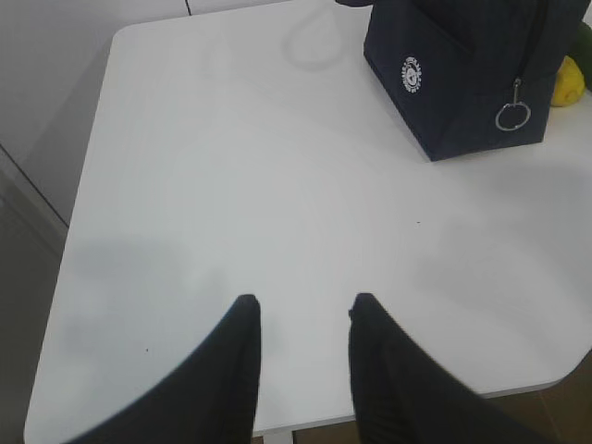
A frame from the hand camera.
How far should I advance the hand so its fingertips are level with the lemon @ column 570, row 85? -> 33.6 cm
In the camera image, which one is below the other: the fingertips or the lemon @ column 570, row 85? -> the fingertips
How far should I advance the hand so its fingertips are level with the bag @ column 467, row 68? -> 26.3 cm
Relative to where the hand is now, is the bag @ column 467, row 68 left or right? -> right
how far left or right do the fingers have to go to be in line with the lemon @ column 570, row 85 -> right 24.6 cm
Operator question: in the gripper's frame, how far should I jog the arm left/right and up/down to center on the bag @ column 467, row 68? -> right 12.5 cm, up 4.9 cm
